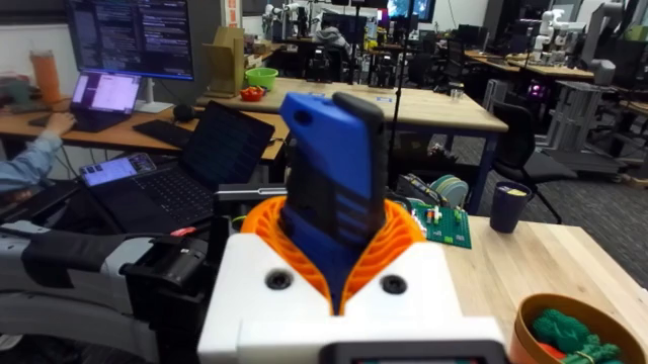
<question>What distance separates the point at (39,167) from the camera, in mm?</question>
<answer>1076 millimetres</answer>
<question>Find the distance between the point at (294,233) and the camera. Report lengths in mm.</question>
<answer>116 millimetres</answer>
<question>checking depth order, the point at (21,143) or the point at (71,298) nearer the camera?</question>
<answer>The point at (71,298)</answer>
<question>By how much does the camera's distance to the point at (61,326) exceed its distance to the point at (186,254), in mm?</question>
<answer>87 millimetres</answer>
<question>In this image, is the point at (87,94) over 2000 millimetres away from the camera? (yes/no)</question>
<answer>No</answer>
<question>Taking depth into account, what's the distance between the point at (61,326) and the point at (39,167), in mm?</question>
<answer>901 millimetres</answer>
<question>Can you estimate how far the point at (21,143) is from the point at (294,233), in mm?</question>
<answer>1631 millimetres</answer>
